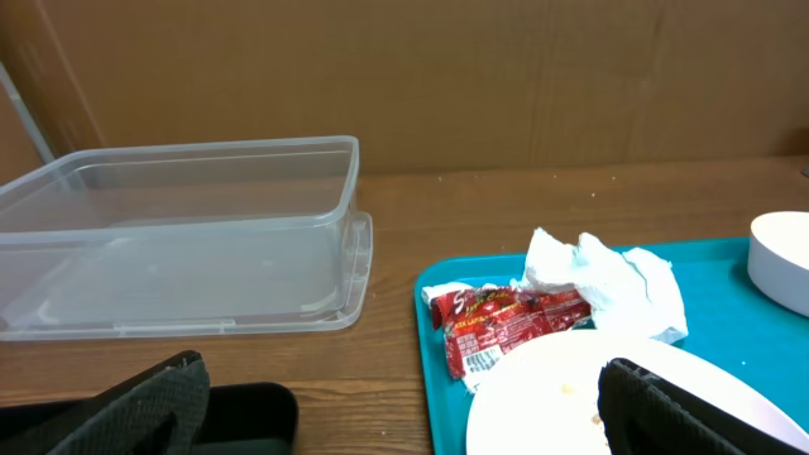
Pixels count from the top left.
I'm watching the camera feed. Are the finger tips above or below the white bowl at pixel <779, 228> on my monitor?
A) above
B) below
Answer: B) below
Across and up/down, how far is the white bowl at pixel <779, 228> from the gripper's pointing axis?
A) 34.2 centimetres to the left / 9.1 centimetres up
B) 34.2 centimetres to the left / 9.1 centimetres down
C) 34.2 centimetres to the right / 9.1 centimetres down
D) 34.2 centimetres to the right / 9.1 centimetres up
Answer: C) 34.2 centimetres to the right / 9.1 centimetres down
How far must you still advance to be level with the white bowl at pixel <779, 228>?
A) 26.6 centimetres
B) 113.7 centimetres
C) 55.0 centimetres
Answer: A) 26.6 centimetres
